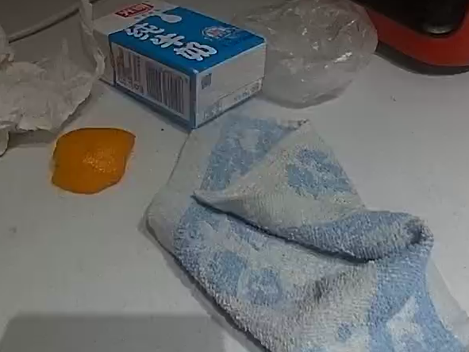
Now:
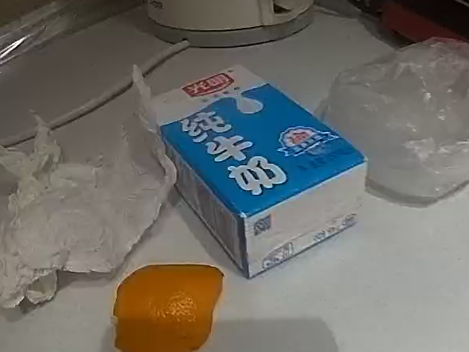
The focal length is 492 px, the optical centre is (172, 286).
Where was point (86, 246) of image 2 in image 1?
[35, 112]
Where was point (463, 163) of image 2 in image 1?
[324, 76]
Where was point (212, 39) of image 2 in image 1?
out of view
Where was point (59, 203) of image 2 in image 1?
[16, 83]
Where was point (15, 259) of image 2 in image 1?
out of view
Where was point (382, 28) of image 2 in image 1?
out of view
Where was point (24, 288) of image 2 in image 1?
out of view
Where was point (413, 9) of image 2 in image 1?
out of view
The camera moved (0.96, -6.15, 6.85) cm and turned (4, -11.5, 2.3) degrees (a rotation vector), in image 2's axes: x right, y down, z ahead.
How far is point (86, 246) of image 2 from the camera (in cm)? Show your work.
Same point in image 1: (35, 112)
Lens distortion: too large to triangulate
Depth: about 21.2 cm
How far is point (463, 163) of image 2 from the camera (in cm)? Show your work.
Same point in image 1: (324, 76)
Lens distortion: too large to triangulate
Depth: about 19.4 cm
